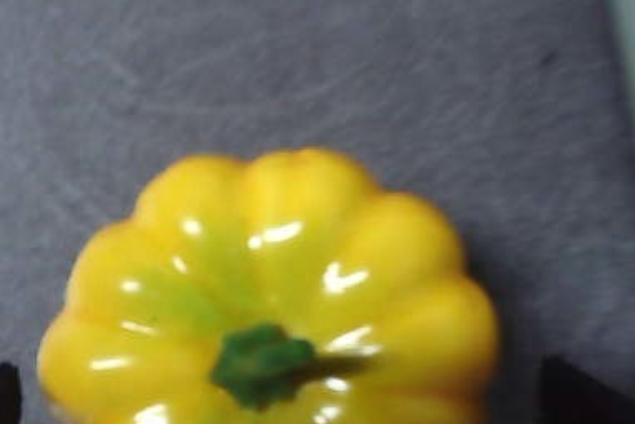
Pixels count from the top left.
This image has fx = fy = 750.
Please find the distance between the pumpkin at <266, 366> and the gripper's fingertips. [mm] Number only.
16

